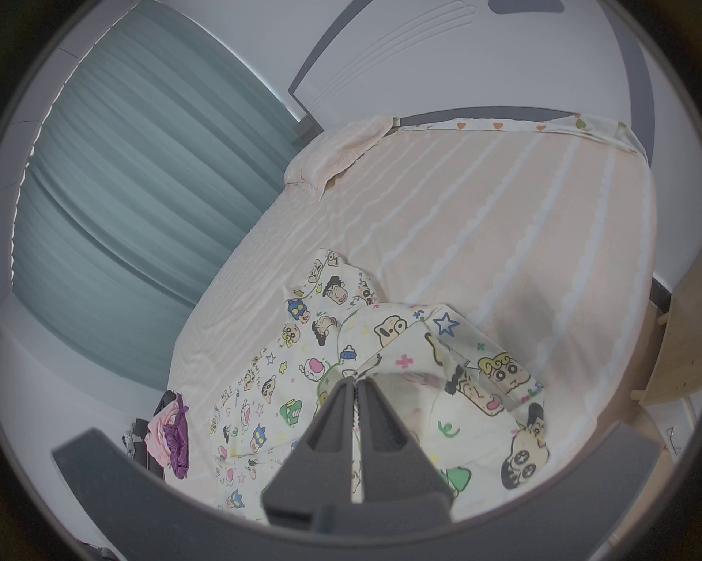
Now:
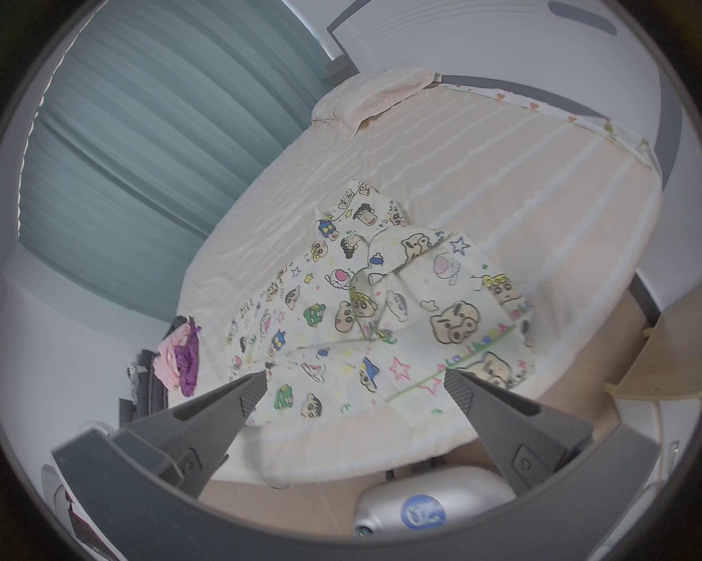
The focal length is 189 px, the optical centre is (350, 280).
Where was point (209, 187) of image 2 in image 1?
[193, 255]
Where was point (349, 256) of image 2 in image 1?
[322, 343]
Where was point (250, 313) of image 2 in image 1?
[230, 401]
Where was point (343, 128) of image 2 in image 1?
[311, 190]
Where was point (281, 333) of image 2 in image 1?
[261, 428]
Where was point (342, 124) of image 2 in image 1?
[310, 186]
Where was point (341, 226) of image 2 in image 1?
[312, 305]
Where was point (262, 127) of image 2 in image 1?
[240, 194]
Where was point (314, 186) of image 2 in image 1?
[286, 256]
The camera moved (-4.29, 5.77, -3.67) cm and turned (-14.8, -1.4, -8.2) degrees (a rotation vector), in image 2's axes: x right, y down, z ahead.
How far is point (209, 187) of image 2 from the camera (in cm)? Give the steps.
Same point in image 1: (193, 255)
Lens distortion: too large to triangulate
Depth ≈ 121.1 cm
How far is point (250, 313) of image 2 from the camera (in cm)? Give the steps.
Same point in image 1: (230, 401)
Lens distortion: too large to triangulate
Depth ≈ 44.6 cm
